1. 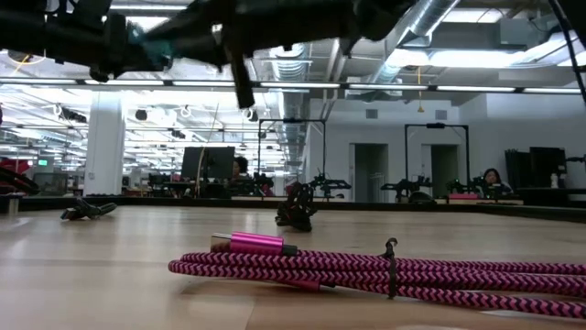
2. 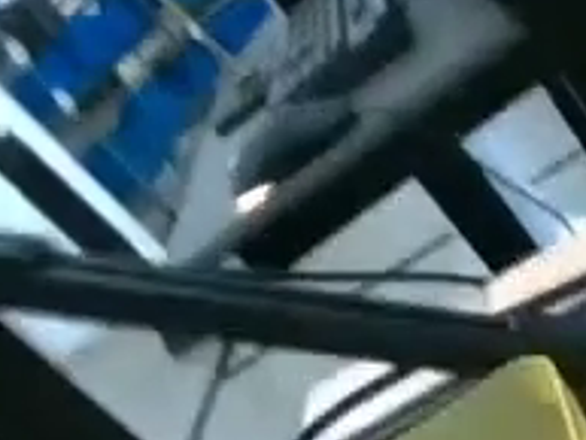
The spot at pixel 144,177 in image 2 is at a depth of 444 cm.
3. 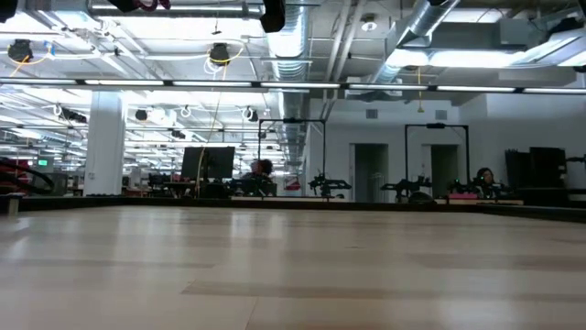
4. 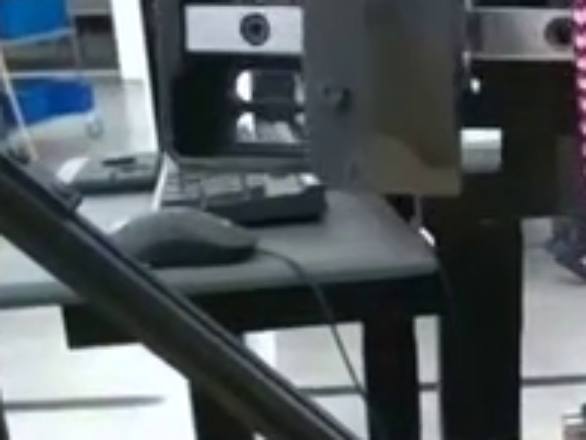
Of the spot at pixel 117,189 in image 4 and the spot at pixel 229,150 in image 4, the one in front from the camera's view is the spot at pixel 229,150 in image 4.
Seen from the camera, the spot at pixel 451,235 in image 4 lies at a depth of 79 cm.
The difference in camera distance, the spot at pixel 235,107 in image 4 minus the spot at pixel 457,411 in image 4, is -60 cm.
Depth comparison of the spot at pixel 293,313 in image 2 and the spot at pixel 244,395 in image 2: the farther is the spot at pixel 244,395 in image 2.
